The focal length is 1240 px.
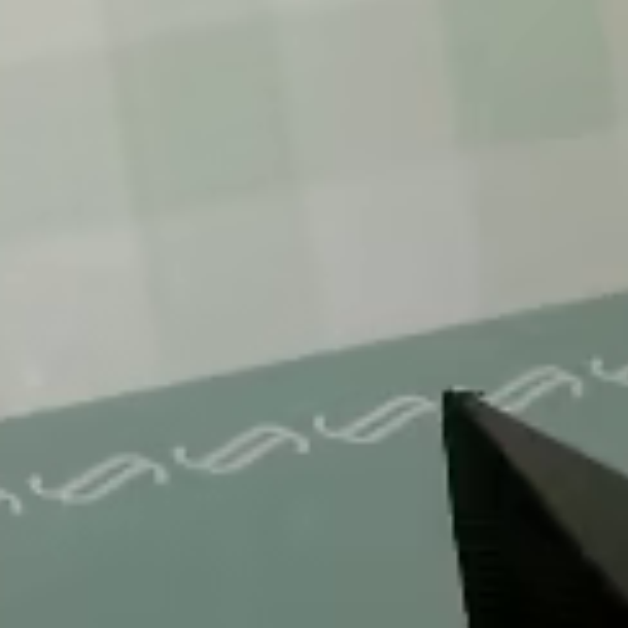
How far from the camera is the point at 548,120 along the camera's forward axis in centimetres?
30.2

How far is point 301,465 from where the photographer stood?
0.306 metres

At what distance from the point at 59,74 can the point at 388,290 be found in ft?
0.308

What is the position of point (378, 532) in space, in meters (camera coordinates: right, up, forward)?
(0.016, -0.054, 0.312)

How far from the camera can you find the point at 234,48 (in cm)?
28.5

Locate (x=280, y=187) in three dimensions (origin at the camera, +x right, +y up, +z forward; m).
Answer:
(-0.008, 0.030, 0.293)

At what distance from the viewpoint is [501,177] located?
30.2cm

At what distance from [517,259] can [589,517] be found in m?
0.219

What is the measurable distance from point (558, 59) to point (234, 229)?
8.8 centimetres

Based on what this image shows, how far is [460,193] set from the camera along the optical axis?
301mm

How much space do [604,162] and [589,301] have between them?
3.4 cm

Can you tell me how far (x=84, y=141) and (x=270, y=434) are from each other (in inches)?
3.30

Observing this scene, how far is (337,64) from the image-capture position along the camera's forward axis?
0.290 m

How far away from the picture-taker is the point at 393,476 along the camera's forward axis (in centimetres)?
31.0

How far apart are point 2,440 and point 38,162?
0.219 feet

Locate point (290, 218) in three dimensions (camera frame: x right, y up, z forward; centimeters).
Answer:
(-0.6, 2.3, 29.5)

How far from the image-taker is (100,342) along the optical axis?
11.49 inches

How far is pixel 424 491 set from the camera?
31.2 cm
